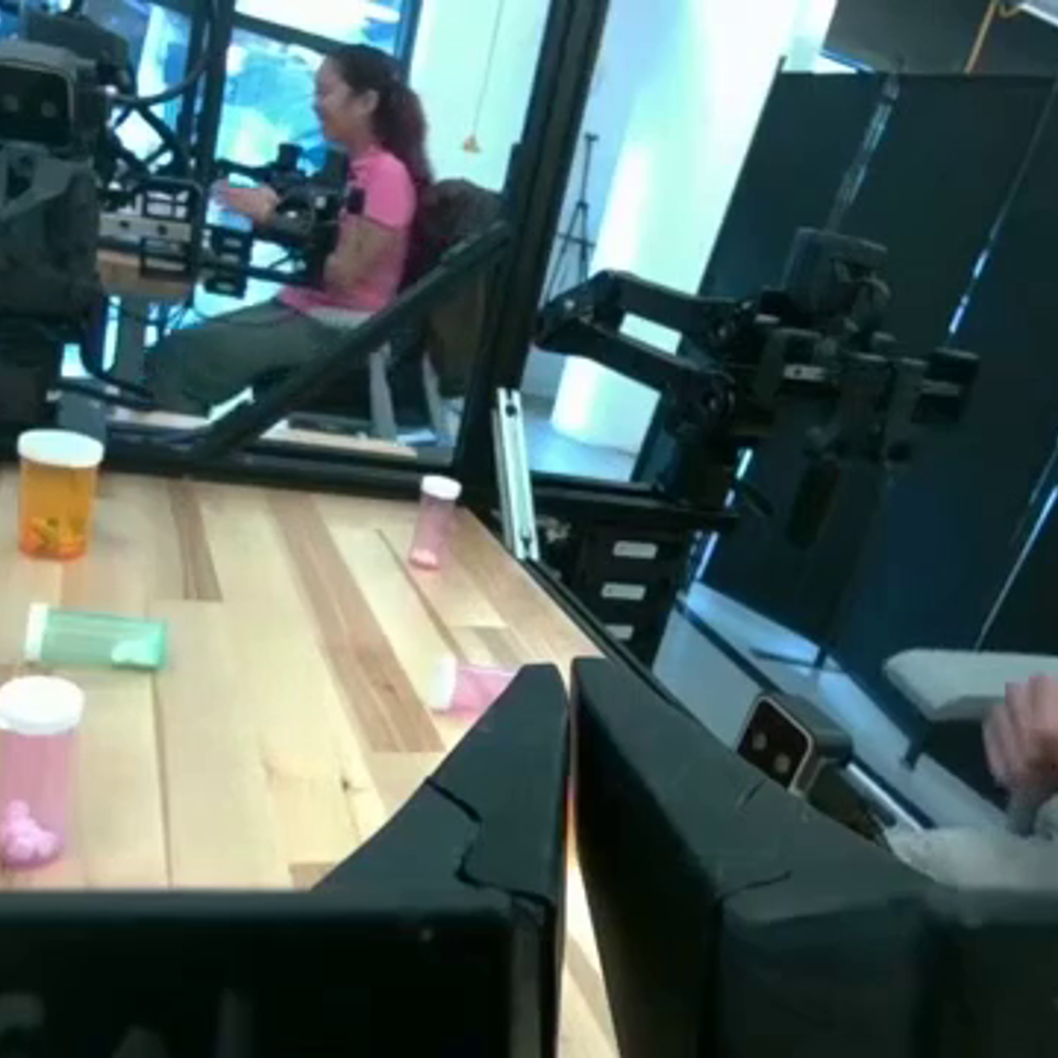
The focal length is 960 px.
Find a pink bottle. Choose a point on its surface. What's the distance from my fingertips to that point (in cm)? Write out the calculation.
Where the fingertips would meet: at (562, 704), depth ≈ 11.0 cm
Pink bottle: at (36, 700), depth ≈ 31.6 cm
Forward = object depth − fingertip depth = 31.6 − 11.0 = 20.6 cm
Right of the fingertips ≈ -15.6 cm
Down from the fingertips ≈ 3.5 cm
Straight-line distance = √(forward² + right² + down²) = √(20.6² + (-15.6)² + 3.5²) = 26.1 cm
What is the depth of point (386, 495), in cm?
80.7
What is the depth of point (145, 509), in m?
0.661
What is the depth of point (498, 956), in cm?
3.5
